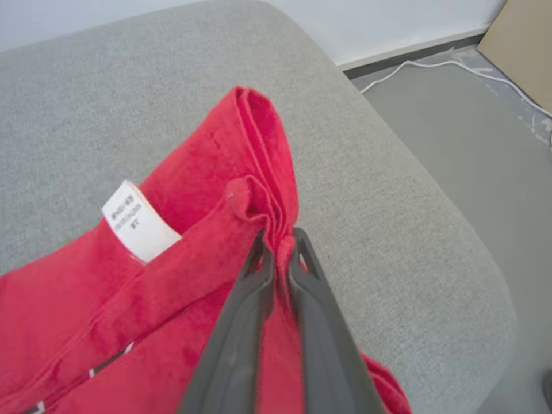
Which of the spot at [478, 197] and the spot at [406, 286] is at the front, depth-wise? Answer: The spot at [406, 286].
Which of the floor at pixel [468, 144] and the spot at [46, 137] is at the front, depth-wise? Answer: The spot at [46, 137].
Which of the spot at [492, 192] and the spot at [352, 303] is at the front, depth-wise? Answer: The spot at [352, 303].
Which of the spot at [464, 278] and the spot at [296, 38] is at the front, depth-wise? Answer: The spot at [464, 278].
